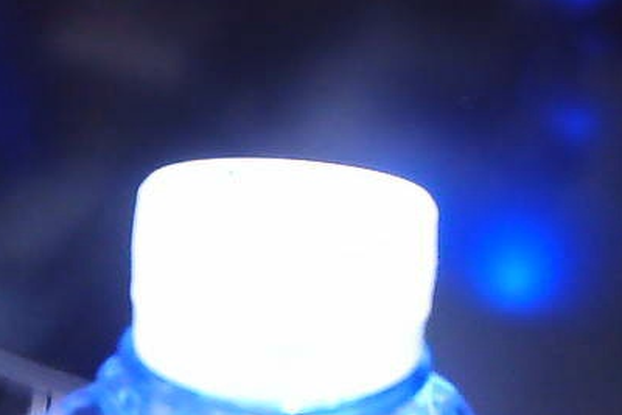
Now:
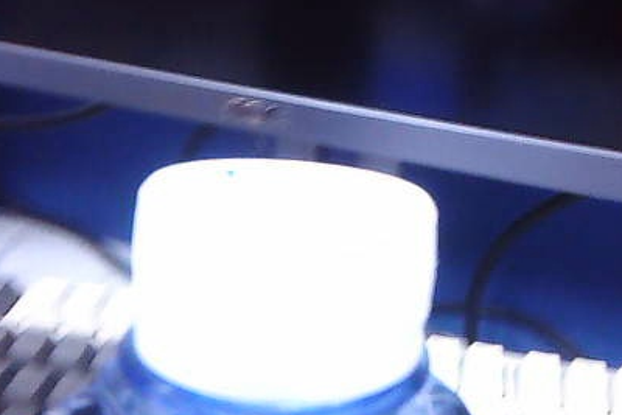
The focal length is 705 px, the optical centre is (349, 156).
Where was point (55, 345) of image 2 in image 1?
out of view
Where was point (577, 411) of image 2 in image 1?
out of view
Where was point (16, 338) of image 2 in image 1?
out of view
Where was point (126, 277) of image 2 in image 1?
out of view
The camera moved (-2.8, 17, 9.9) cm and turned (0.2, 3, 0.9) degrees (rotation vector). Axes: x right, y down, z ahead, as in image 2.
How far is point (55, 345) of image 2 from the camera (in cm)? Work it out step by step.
In image 1: out of view, so can't triangulate
Estimated depth ≈ 32.4 cm
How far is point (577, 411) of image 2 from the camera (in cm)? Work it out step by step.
In image 1: out of view, so can't triangulate
Estimated depth ≈ 29.7 cm
